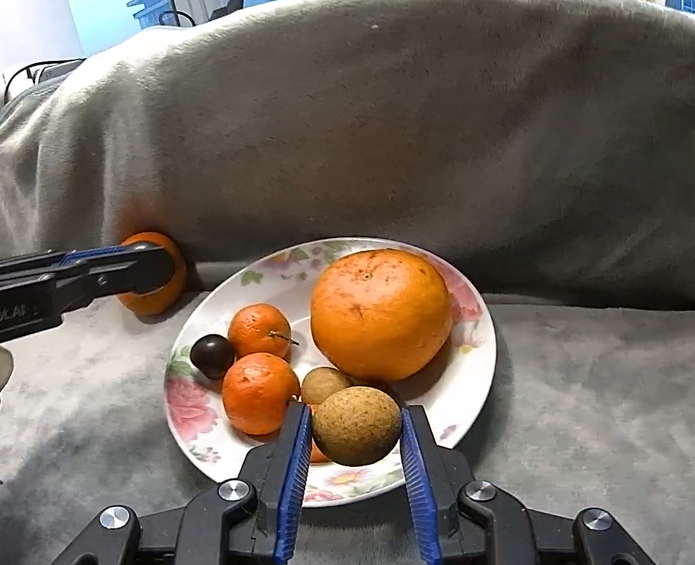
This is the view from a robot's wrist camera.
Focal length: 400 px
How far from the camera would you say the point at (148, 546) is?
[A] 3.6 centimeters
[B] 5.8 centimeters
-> [B] 5.8 centimeters
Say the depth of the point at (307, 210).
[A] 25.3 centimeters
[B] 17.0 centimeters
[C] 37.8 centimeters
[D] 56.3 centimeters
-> [A] 25.3 centimeters
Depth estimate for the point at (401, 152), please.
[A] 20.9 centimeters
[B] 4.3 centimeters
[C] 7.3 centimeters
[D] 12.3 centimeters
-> [A] 20.9 centimeters
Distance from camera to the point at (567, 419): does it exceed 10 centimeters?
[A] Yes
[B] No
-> [A] Yes
